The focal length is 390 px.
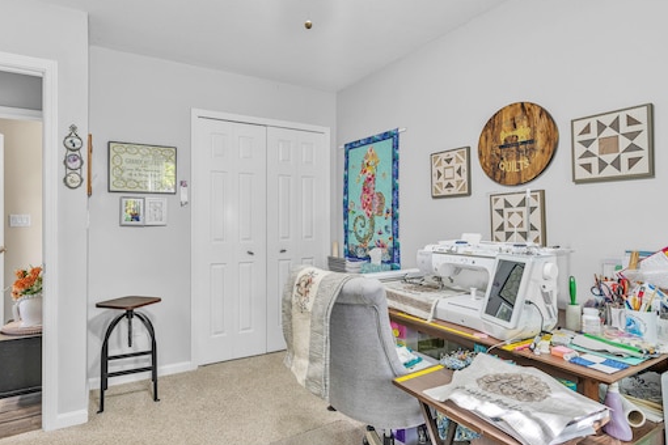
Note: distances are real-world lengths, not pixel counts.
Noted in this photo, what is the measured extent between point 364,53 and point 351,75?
0.47m

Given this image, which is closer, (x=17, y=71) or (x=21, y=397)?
(x=17, y=71)

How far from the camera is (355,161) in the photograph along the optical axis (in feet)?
12.2

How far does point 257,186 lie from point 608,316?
2689mm

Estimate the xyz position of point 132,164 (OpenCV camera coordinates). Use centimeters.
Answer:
(-156, -45, 297)

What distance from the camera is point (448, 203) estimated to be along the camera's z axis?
2825 millimetres

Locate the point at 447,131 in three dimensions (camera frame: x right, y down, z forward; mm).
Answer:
(787, -640, 2810)

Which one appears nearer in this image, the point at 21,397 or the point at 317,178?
the point at 21,397

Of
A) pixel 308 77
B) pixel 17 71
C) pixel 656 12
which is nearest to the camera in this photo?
pixel 656 12

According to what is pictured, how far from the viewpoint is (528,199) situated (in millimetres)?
2059

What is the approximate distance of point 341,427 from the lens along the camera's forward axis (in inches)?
92.3

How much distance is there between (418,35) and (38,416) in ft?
11.7

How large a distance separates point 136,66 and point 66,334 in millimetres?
2024

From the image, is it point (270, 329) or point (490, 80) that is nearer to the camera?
point (490, 80)

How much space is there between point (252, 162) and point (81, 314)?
5.92ft

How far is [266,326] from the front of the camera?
11.9 feet

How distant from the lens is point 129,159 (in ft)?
9.68

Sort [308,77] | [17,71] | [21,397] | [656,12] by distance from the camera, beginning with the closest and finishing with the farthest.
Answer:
[656,12] → [17,71] → [21,397] → [308,77]

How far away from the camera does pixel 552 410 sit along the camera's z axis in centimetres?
111

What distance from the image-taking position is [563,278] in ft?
7.01

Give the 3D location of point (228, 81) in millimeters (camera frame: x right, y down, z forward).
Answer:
(-932, -1239, 3405)

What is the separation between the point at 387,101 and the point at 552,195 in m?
1.60

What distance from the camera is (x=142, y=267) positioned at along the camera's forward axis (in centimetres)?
301
